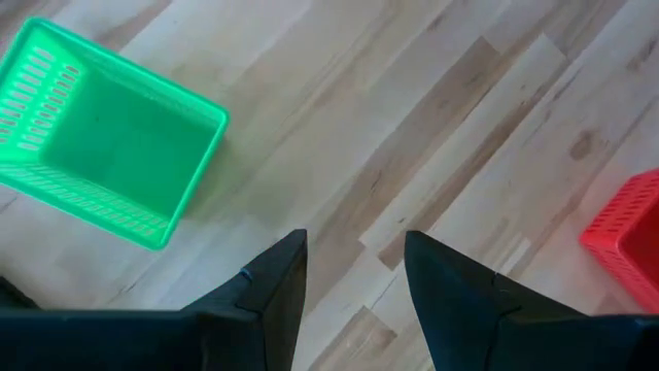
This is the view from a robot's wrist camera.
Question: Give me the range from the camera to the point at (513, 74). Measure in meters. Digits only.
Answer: 0.326

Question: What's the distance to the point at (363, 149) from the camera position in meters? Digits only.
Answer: 0.307

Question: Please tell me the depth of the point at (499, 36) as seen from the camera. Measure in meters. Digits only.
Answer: 0.326

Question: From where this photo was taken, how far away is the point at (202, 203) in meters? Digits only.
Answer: 0.291

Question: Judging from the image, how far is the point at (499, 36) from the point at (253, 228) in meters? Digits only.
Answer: 0.300

